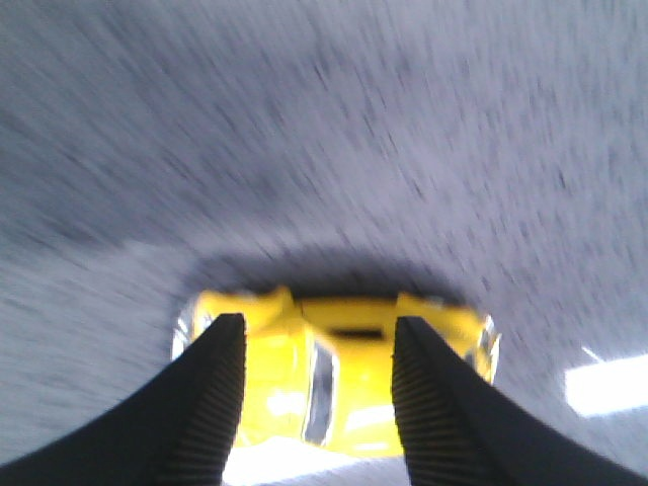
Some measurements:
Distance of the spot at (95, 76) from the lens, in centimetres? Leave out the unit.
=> 15.6
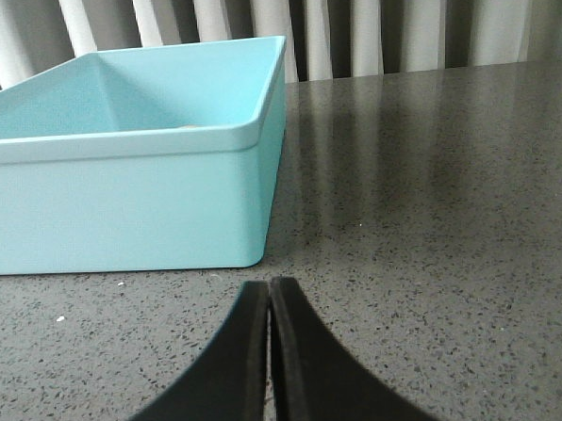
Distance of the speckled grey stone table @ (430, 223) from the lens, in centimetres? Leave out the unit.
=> 34.1
